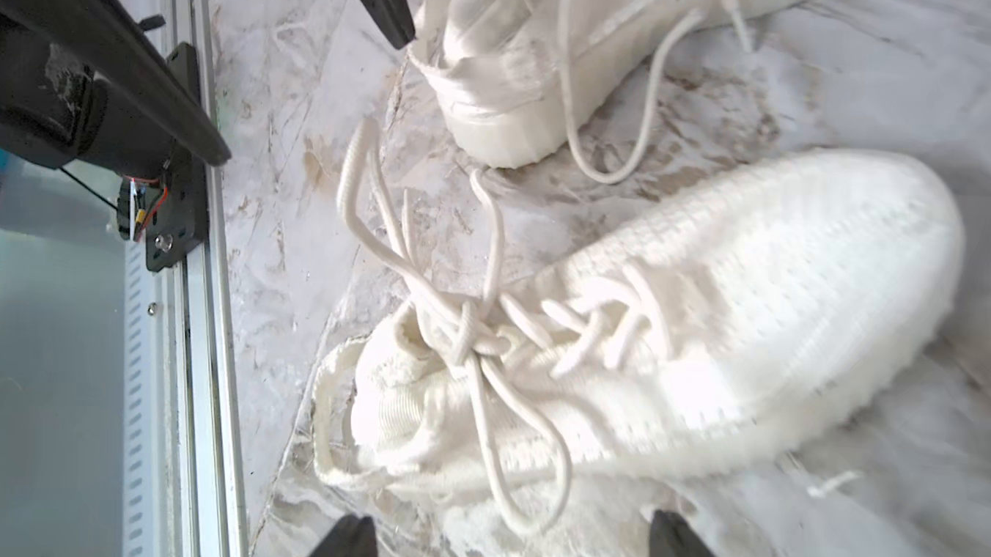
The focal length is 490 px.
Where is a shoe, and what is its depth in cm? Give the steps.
Position in the image: (715, 334)
Edges: (379, 323), (914, 356)
Size in the image = sqrt((914 - 379)^2 + (356 - 323)^2) = 536 px
Actual size ≈ 17.6 cm
Depth = focal length * actual size / size in the image = 490 * 17.6 / 536 = 16.1 cm
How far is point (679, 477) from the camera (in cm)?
18.9
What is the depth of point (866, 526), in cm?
16.0
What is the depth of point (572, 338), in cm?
17.0
